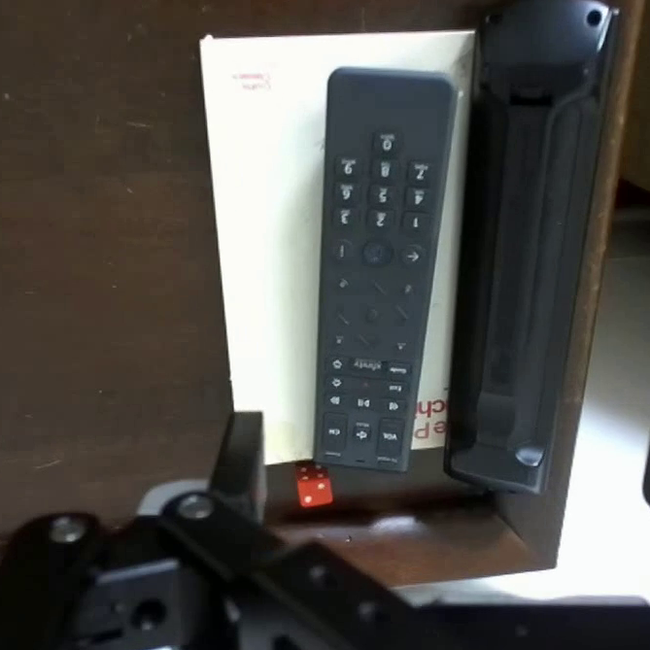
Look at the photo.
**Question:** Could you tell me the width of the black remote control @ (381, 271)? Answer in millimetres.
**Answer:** 45

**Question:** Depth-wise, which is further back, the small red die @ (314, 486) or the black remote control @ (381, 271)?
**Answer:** small red die

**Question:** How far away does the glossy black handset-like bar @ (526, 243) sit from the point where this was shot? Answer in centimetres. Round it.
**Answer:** 27

